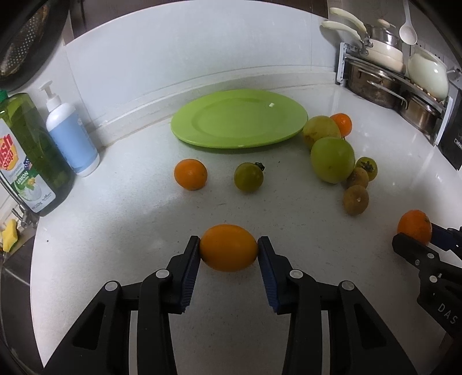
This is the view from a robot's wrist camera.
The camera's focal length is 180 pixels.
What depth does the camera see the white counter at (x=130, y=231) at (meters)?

It's 0.159 m away.

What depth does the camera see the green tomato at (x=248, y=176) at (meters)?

It's 0.161 m away.

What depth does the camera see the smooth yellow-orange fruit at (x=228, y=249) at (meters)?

It's 0.098 m away.

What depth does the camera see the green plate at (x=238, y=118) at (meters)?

It's 0.270 m away.

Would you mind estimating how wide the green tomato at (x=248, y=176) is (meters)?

The green tomato at (x=248, y=176): about 0.028 m.

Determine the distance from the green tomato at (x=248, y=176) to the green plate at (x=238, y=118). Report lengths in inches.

~6.1 in

